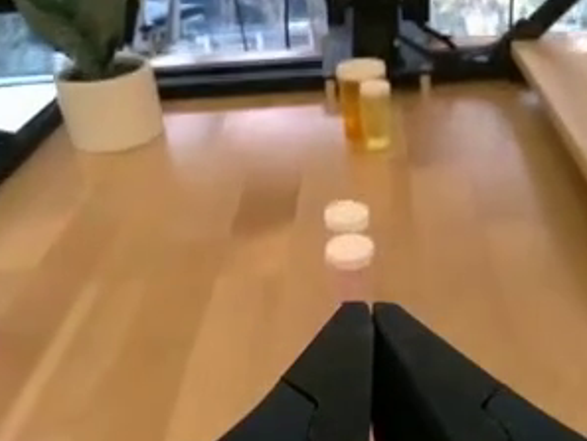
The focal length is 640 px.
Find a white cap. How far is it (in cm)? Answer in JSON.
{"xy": [348, 250], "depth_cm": 34.8}
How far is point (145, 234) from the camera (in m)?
0.502
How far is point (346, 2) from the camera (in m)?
0.700
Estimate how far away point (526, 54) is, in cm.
65.4
